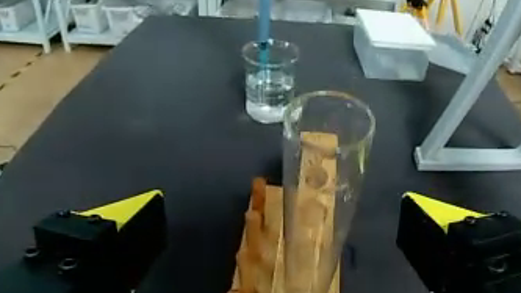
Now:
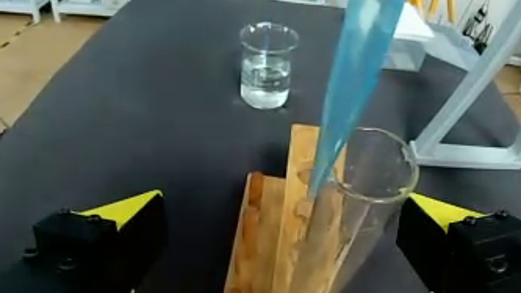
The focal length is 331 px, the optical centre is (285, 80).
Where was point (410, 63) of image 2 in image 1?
[414, 73]
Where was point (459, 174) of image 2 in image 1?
[465, 177]
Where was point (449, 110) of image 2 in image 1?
[451, 113]
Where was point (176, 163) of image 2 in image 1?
[181, 176]
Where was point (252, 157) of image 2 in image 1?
[256, 168]
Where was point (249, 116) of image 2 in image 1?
[255, 131]
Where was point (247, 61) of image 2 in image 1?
[252, 77]
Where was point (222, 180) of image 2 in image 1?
[226, 191]
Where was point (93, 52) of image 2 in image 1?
[100, 74]
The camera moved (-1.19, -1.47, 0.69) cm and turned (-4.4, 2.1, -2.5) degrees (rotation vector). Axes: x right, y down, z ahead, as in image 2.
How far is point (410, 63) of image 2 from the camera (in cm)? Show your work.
Same point in image 1: (414, 73)
Lens distortion: too large to triangulate
Estimated depth ≈ 48.6 cm
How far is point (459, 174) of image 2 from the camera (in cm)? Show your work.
Same point in image 1: (465, 177)
Lens distortion: too large to triangulate
Estimated depth ≈ 32.6 cm
